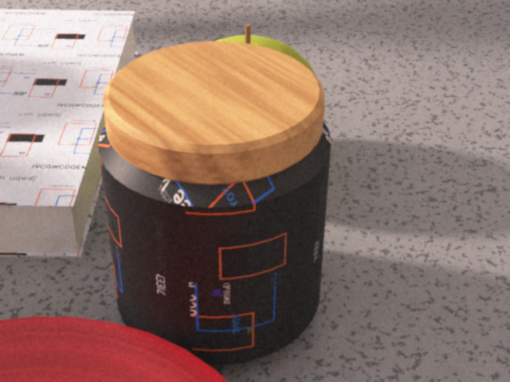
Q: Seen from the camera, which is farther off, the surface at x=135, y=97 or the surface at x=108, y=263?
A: The surface at x=108, y=263 is the more distant one.
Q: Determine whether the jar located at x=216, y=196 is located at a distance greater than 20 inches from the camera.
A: no
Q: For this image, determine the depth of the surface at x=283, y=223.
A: The camera is 10.9 inches from the surface at x=283, y=223.
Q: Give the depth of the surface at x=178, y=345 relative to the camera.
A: Approximately 11.9 inches.
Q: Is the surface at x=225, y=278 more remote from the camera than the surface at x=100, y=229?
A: no
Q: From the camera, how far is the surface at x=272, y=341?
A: 12.1 inches.
